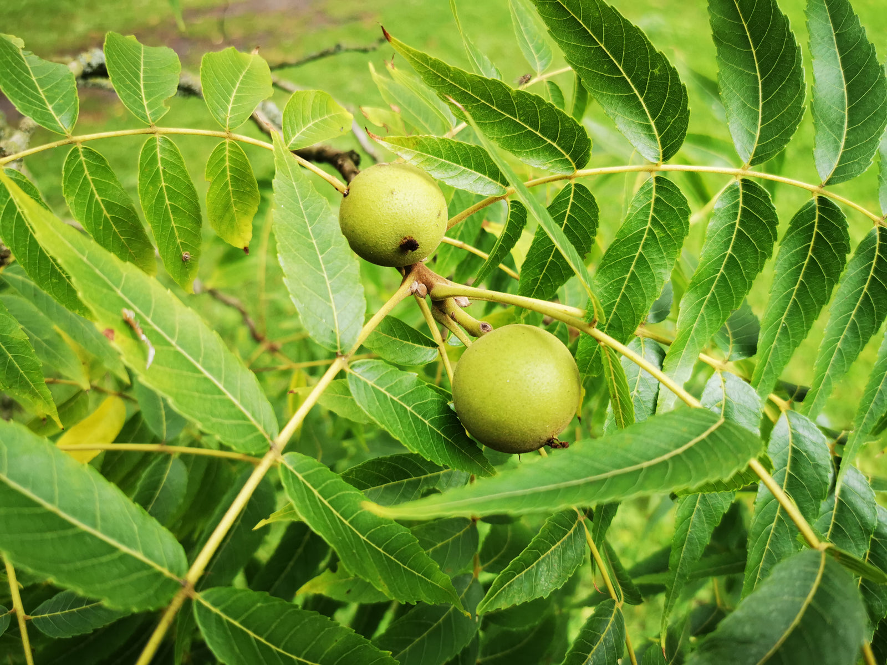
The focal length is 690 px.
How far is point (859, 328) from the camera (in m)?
0.243
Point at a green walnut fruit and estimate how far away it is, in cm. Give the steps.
Pixel: (516, 388)
Endpoints: (468, 430), (565, 347)
Size in pixels = √((565 − 468)² + (430 − 347)²) = 128 px
Actual size ≈ 4.1 cm
Distance = focal length × actual size / size in pixels = 690 × 4.1 / 128 = 22.1 cm
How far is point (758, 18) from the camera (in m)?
0.224
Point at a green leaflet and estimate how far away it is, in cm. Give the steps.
Pixel: (602, 470)
Endpoints: (379, 512), (756, 438)
Size in pixels = √((756 − 379)² + (512 − 438)²) = 384 px
Actual size ≈ 9.7 cm
Distance = focal length × actual size / size in pixels = 690 × 9.7 / 384 = 17.4 cm
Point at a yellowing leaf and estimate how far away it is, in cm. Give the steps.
Pixel: (96, 428)
Endpoints: (69, 452), (125, 403)
Size in pixels = √((125 − 69)² + (452 − 403)²) = 74 px
Actual size ≈ 3.5 cm
Distance = focal length × actual size / size in pixels = 690 × 3.5 / 74 = 32.6 cm
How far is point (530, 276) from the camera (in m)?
0.267
